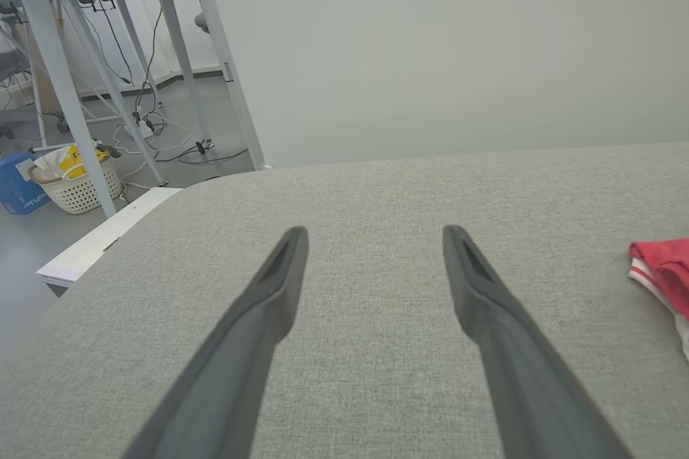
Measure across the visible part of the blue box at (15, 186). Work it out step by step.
Actual span ≈ 23.6 cm
Edge pixels: (3, 157), (28, 214)
Span in the image = √((28 - 3)² + (214 - 157)²) = 62 px
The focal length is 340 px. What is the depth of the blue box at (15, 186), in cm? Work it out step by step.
Depth = focal length · actual span / span in the image = 340 · 23.6 / 62 = 129.4 cm
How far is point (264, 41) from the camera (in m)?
0.593
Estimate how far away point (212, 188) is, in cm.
44.5
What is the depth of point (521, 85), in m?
0.572
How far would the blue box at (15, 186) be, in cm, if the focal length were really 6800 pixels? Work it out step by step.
Depth = focal length · actual span / span in the image = 6800 · 23.6 / 62 = 2588.4 cm
